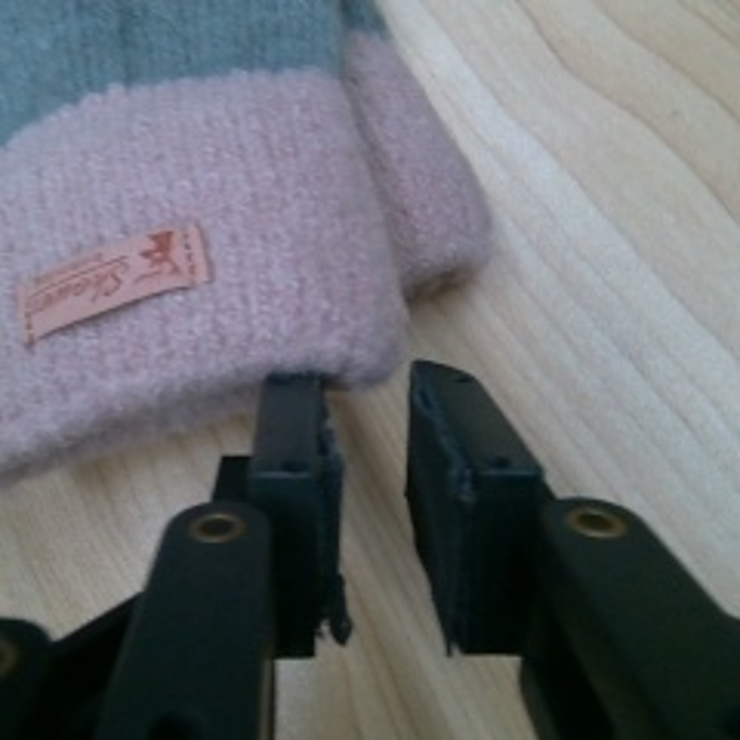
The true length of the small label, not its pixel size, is 3.3 centimetres.
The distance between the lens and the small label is 11.4 centimetres.
